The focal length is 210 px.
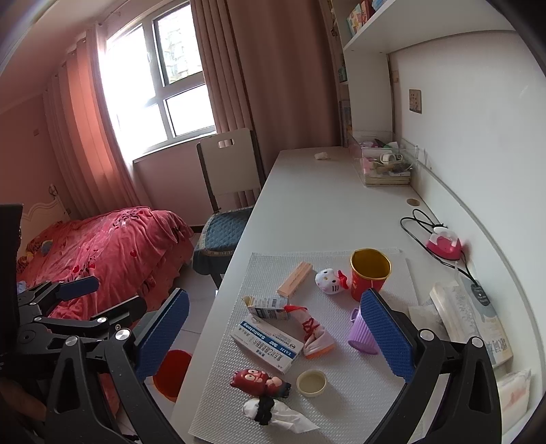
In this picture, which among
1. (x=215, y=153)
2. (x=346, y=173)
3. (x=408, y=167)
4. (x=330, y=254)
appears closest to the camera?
(x=330, y=254)

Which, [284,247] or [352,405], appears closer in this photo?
[352,405]

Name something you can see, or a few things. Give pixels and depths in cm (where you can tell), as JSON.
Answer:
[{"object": "mat", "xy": [355, 402], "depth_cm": 20.2}, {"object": "crumpled tissue", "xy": [278, 414]}]

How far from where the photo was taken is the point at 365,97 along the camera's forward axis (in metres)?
0.717

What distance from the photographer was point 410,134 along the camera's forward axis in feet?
2.056

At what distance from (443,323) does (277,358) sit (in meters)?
0.284

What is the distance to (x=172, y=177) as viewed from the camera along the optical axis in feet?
5.123

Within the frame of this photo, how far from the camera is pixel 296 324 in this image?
325mm

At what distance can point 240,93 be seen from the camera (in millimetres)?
1043

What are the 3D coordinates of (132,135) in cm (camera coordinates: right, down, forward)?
(-123.3, -82.4, 145.0)

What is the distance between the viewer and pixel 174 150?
142.2 centimetres

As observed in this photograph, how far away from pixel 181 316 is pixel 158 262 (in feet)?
3.959

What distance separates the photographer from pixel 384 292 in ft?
1.141

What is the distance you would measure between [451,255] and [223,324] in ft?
1.650

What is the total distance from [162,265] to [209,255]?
390 mm

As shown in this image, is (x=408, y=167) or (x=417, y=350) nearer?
(x=417, y=350)

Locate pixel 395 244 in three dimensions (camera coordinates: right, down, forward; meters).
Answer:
(0.288, 0.035, 0.447)

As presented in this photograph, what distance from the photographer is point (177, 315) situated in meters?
0.097
